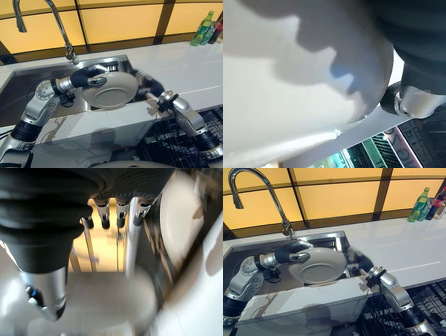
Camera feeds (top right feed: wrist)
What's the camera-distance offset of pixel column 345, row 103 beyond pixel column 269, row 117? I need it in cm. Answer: 2.1 centimetres.
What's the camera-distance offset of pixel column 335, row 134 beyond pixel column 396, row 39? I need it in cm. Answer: 2.4 centimetres.
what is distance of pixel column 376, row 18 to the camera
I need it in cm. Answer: 8.0 centimetres.
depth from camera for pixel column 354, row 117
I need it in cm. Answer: 10.0 centimetres.
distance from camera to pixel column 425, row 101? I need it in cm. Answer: 9.6 centimetres.
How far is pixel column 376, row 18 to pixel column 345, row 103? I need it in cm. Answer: 3.7 centimetres.
